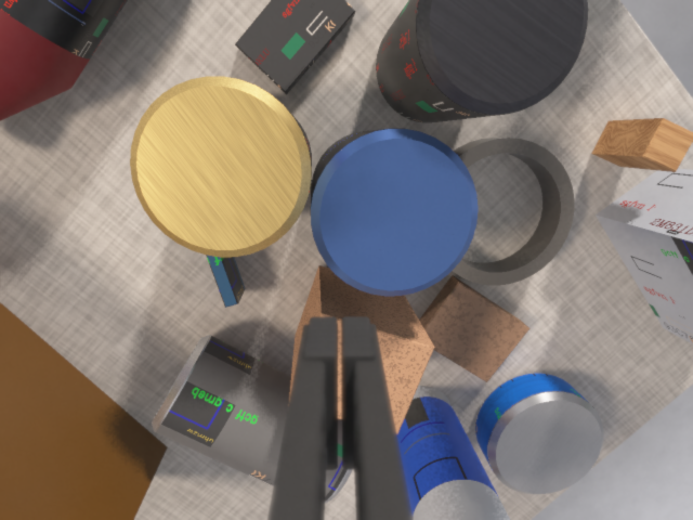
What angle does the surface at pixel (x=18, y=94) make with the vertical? 24°.
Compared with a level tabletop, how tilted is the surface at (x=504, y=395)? 90°.
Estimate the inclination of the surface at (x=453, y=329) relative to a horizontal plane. 0°.
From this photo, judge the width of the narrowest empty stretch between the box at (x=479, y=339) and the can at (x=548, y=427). 0.7 inches.
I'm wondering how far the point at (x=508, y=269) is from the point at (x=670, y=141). 4.5 inches.
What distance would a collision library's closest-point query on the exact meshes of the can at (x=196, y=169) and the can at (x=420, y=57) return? 2.1 inches.
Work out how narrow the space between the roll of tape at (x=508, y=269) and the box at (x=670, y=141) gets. 1.2 inches.
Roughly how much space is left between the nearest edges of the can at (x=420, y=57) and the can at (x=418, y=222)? 0.5 inches.
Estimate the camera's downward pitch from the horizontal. 74°.
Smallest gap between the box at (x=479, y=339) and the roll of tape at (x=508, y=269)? 0.2 inches.
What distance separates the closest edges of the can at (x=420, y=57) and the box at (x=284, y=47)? 0.8 inches.
